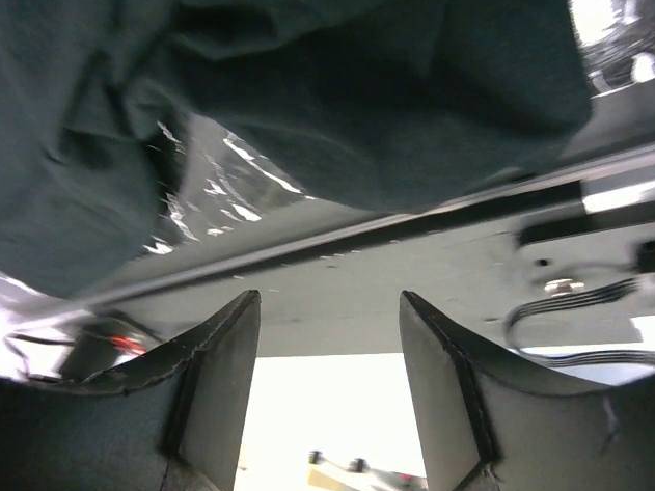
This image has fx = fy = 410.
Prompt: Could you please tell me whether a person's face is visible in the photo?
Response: No, there isn't one in view.

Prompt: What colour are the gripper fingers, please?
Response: Dark grey or black.

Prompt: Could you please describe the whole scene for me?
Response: A dark, rumpled cloth lies over shiny, clear plastic on a grey surface with a long straight edge. Two dark gripper fingers reach in from the bottom of the photo, with a bright area between them. Some dark cables are visible at the right.

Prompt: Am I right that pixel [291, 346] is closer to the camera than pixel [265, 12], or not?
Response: No

